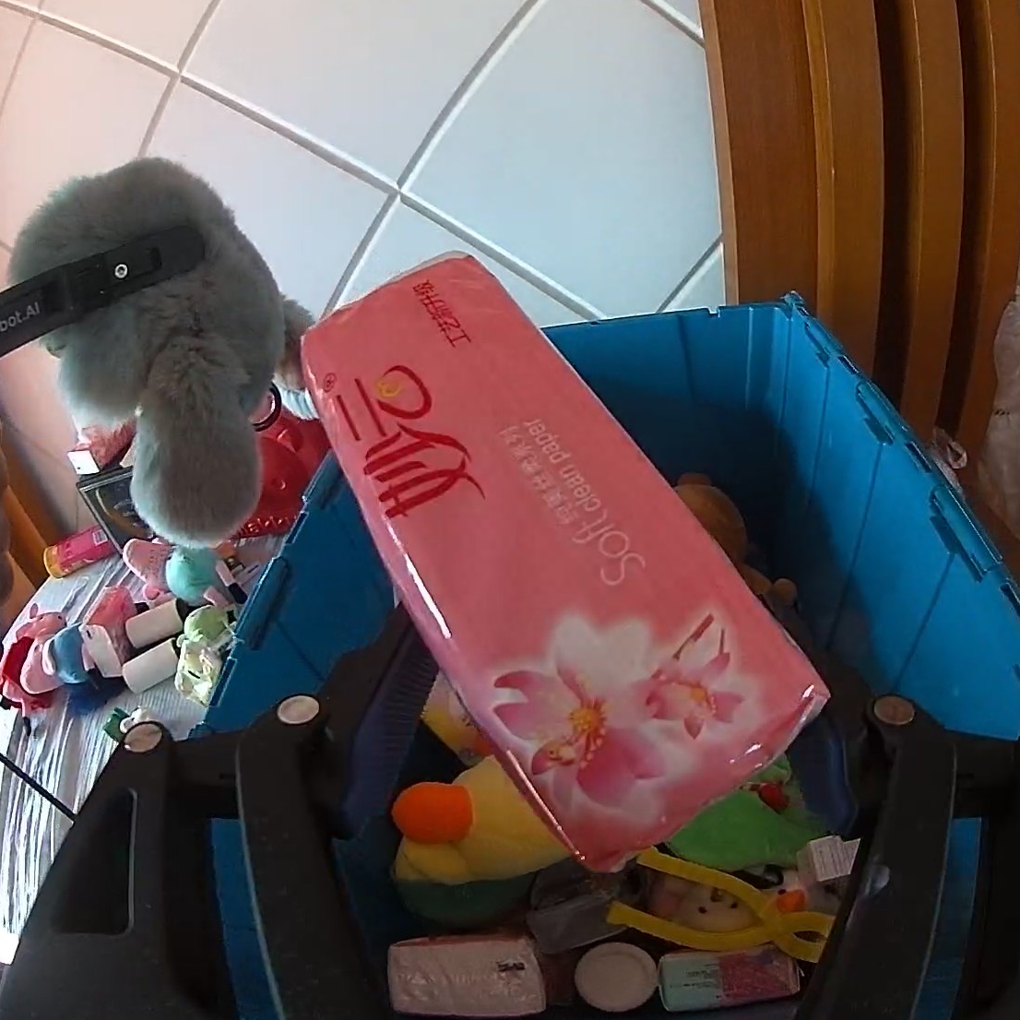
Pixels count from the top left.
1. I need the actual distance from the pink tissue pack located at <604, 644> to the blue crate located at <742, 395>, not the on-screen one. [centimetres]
It's about 53.3 cm.
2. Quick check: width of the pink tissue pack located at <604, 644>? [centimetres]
I'd estimate 4.8 cm.
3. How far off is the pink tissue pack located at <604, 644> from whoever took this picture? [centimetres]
Approximately 8.2 cm.
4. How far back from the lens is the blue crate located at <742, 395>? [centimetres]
58.4 cm, roughly.
